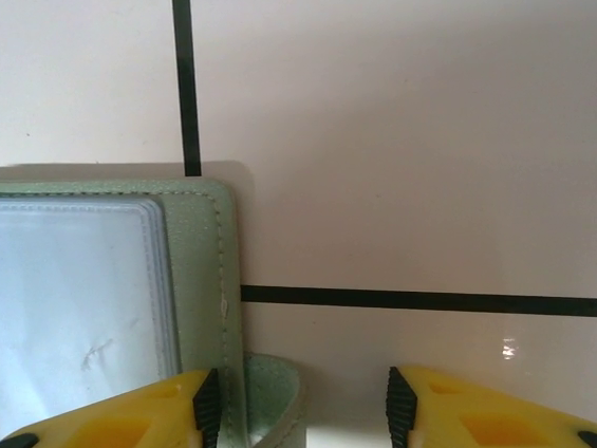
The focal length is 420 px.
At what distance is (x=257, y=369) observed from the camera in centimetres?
9.8

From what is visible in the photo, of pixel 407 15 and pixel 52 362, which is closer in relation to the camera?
pixel 407 15

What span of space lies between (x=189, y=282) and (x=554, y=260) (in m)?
0.076

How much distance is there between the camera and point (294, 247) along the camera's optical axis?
0.091m

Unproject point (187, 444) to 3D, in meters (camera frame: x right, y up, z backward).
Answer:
(-0.020, -0.041, -0.075)

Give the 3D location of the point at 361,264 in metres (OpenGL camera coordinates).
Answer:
(0.014, -0.009, -0.089)

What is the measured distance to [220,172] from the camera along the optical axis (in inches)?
3.59

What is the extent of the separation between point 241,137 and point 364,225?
0.032m

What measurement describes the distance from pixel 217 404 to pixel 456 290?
0.197 feet

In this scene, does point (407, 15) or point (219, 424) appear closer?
point (407, 15)

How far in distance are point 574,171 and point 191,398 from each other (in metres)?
0.084

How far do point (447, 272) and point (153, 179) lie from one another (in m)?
0.067

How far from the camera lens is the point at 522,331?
0.086 metres

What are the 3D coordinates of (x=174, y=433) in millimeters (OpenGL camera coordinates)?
(-21, -35, -68)

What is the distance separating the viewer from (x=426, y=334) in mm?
90

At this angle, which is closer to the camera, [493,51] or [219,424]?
[493,51]

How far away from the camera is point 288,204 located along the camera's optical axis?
3.53 inches

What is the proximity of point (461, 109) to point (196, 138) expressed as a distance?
5.4cm

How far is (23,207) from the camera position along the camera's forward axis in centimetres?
9.5

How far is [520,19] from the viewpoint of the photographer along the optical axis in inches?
2.99

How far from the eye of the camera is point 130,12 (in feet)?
0.288
